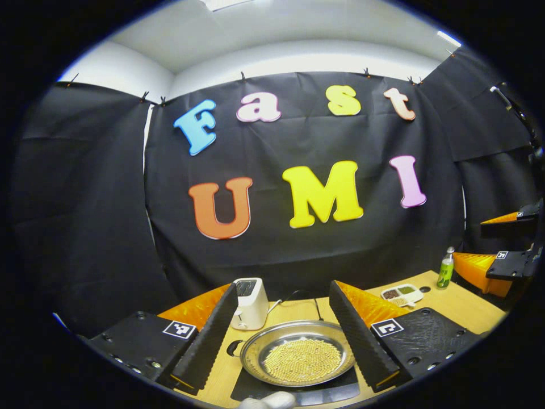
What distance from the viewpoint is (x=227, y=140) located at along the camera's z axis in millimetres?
811

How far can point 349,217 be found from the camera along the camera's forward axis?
2.465 feet

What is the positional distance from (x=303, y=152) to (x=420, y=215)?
2.242ft

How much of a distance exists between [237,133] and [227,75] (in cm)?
63.5

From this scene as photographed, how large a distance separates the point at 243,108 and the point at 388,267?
117.1 centimetres

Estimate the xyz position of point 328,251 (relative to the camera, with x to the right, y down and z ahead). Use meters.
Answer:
(0.244, 0.238, 0.747)

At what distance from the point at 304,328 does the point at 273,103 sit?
41.23 inches

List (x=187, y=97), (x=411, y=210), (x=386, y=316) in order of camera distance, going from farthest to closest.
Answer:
(x=187, y=97), (x=411, y=210), (x=386, y=316)

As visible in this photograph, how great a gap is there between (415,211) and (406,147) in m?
0.383

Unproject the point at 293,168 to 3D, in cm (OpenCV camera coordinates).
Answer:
(9.0, -17.8, 78.3)

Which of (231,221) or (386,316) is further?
(231,221)

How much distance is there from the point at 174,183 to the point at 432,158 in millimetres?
1357

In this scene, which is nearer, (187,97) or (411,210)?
(411,210)

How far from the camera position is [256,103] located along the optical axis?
2.659 feet

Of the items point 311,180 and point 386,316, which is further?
point 311,180

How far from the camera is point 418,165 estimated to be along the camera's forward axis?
0.689 m

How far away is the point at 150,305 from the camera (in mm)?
586

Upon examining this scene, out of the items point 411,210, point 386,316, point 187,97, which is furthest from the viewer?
point 187,97

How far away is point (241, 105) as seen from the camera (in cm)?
81.6

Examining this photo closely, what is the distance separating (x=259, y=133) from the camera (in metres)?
0.804

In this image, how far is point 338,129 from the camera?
2.530ft

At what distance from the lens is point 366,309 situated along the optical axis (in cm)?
8.4

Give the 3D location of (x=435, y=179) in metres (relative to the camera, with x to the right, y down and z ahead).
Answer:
(0.853, -0.158, 0.658)
